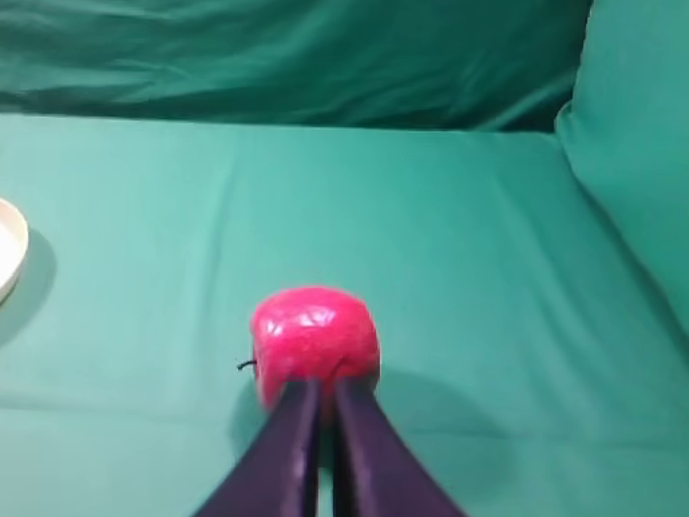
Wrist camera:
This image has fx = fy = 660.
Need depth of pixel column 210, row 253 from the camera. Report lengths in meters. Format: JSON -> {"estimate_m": 0.506}
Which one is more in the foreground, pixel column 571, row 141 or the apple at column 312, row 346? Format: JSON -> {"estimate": "apple at column 312, row 346"}
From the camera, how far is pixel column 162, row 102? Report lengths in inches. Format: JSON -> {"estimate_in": 27.3}
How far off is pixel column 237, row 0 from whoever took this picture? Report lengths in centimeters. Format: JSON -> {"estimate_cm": 62.4}
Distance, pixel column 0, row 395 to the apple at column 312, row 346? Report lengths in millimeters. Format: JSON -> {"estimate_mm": 204}
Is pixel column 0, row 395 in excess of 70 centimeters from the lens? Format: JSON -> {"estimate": false}
